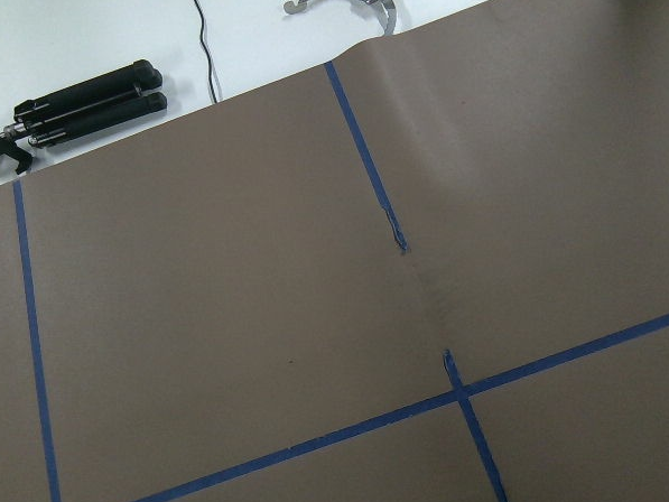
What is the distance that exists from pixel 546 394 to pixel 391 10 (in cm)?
54.8

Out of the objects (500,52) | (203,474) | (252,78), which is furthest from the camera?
(252,78)

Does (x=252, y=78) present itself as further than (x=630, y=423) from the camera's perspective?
Yes

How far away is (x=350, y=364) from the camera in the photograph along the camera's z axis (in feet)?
1.65

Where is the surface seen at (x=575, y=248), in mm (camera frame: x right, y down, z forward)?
(234, -3, 507)

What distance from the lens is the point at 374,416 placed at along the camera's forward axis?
1.591 ft

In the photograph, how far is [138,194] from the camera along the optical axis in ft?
1.97

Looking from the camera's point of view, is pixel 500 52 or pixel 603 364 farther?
pixel 500 52

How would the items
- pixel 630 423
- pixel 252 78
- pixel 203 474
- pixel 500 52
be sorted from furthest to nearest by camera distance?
pixel 252 78 → pixel 500 52 → pixel 203 474 → pixel 630 423

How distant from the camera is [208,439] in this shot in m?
0.50

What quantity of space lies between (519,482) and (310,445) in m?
0.19

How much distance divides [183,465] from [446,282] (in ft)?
1.02

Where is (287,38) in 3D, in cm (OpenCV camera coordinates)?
(-6.8, -30.8, 76.2)

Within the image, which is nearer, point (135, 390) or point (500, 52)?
point (135, 390)

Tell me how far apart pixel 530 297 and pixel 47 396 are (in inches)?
19.66

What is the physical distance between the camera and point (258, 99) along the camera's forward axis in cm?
61.7

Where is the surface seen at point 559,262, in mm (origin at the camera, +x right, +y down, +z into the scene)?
(218, 11, 505)

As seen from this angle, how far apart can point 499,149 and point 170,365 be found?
0.41 metres

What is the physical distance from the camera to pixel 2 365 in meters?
0.56

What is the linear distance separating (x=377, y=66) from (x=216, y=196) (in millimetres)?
237

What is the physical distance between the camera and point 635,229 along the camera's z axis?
504 mm

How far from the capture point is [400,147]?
570 mm

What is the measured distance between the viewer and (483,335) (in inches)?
19.44
